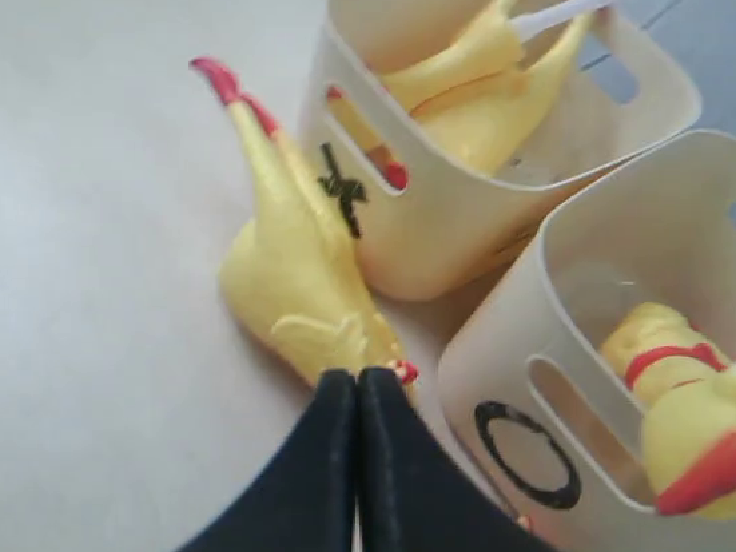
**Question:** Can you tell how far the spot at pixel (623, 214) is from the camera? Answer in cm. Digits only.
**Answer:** 47.1

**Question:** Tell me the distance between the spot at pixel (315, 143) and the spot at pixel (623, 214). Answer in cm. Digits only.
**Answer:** 22.6

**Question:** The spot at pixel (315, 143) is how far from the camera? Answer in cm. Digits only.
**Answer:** 40.8

